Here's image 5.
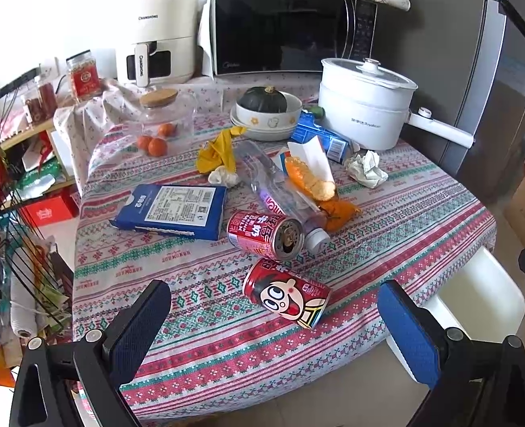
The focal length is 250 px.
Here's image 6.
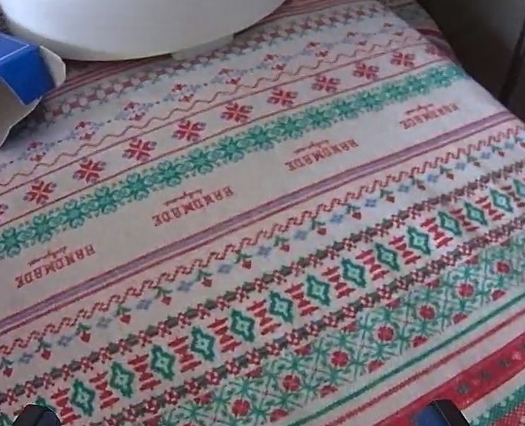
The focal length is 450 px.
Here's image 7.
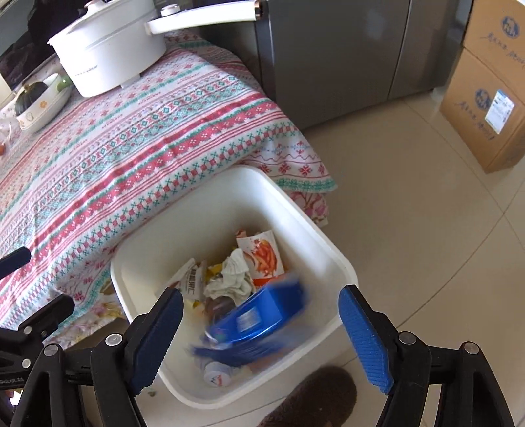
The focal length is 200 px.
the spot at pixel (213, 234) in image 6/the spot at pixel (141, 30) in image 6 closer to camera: spot at pixel (213, 234) in image 6
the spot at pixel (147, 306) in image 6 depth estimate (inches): 8.5
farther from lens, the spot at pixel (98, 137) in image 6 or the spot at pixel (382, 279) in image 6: spot at pixel (98, 137) in image 6
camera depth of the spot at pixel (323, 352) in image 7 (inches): 15.7
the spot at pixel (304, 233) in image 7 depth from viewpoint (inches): 10.1
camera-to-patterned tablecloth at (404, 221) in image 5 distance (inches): 14.3
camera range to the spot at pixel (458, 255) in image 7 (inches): 18.0
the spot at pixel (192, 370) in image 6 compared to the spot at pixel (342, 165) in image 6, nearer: spot at pixel (192, 370) in image 6
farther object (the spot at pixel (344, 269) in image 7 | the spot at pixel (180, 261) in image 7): spot at pixel (180, 261) in image 7
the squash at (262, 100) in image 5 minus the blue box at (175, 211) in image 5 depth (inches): 5.1
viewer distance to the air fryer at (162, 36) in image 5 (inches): 18.6
